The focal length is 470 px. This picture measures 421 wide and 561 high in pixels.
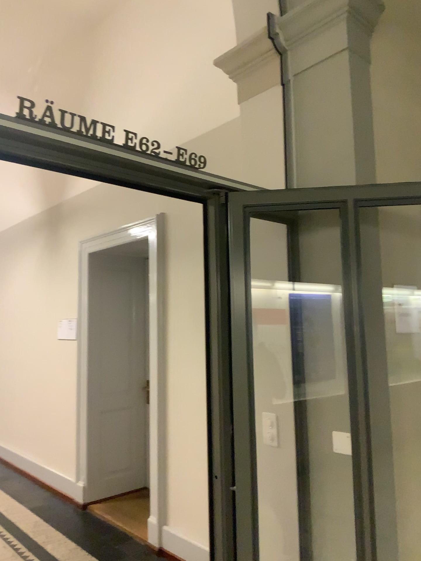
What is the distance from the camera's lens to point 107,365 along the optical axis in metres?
4.53

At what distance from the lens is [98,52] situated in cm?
460

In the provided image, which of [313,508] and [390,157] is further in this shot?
[390,157]

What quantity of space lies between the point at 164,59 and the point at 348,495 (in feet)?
11.3

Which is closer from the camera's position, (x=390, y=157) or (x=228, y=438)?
(x=228, y=438)

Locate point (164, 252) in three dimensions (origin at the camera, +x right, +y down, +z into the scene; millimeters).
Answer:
(-347, -172, 3586)

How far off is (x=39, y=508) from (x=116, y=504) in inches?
26.7

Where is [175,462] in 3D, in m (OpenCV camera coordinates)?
(-0.24, 1.33, 3.30)

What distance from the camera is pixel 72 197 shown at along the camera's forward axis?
16.0ft

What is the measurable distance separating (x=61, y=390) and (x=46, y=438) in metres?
0.59

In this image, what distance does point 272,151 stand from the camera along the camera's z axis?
7.15ft

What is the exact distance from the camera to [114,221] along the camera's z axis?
420 cm

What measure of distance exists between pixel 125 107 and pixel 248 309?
3.26 meters

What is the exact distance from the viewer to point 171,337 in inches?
136

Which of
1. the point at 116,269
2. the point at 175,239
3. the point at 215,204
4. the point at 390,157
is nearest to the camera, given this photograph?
the point at 215,204

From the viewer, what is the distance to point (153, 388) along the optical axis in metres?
3.46

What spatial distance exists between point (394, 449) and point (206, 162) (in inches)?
84.5

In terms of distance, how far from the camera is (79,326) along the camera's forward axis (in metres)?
4.46

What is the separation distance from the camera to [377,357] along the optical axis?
188 cm

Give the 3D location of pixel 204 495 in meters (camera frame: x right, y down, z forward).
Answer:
(-0.04, 1.48, 3.12)

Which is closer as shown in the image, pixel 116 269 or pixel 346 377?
pixel 346 377

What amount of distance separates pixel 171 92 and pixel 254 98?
5.14 ft

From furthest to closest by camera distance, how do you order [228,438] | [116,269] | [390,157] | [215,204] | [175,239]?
[116,269]
[175,239]
[390,157]
[215,204]
[228,438]
